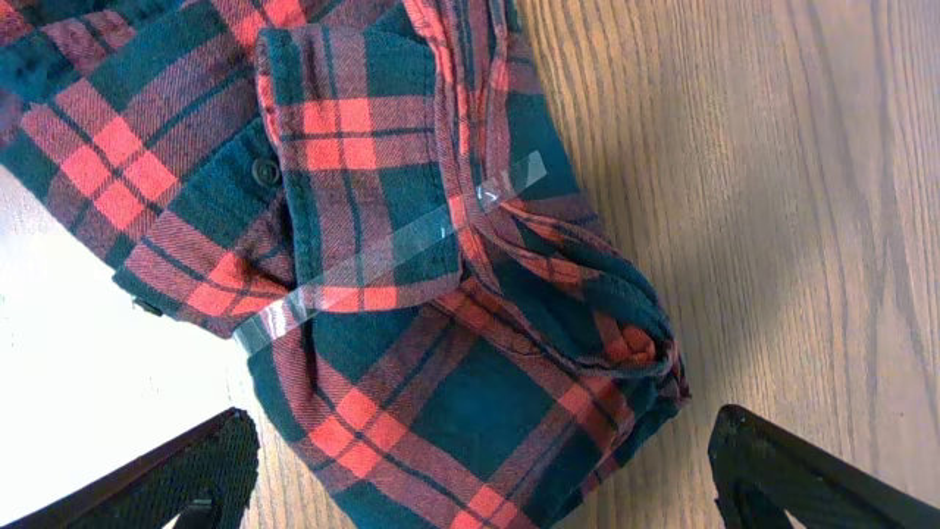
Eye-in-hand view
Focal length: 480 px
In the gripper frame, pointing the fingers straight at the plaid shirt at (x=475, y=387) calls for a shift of 0.2 centimetres to the right and 6.3 centimetres down.
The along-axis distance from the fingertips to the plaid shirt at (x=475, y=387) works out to 8.9 centimetres.
